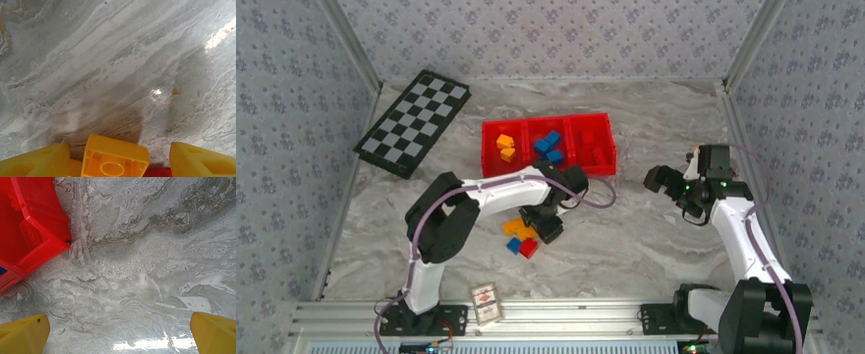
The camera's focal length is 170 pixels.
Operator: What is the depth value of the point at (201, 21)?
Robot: 6.8 cm
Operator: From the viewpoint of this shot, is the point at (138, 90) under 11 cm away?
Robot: yes
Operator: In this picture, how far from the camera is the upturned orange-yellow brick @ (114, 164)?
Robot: 9.1 cm
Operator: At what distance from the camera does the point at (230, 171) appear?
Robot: 6.6 cm
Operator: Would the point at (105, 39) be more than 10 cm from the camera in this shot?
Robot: no
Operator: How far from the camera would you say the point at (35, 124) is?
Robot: 11.0 cm
